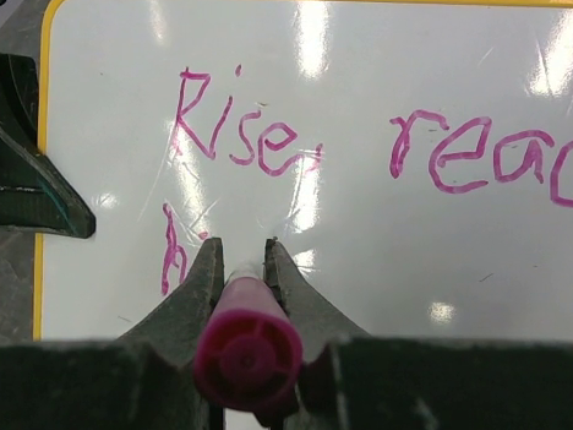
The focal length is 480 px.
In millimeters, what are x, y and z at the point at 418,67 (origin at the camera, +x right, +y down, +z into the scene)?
(49, -55, 179)

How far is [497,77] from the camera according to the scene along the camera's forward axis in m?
0.17

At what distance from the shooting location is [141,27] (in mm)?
225

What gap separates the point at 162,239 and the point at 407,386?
216 mm

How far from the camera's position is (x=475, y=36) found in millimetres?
169

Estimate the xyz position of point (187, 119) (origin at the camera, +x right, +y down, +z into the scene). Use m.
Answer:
(-0.047, -0.045, 0.224)

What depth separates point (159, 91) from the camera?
0.746ft

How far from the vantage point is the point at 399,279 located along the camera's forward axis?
7.60 inches

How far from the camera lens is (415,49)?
178mm

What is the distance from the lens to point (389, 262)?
0.19 metres

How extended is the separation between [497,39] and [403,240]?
0.259 ft

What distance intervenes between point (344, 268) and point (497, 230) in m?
0.06

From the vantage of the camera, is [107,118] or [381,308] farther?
[107,118]

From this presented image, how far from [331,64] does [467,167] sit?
0.07m

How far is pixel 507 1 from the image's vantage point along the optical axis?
0.539 ft

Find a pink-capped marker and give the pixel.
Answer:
(246, 357)

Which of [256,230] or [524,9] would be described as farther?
[256,230]

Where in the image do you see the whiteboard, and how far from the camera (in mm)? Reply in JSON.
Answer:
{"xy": [415, 293], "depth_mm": 191}

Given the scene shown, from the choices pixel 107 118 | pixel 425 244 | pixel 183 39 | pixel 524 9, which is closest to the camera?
pixel 524 9
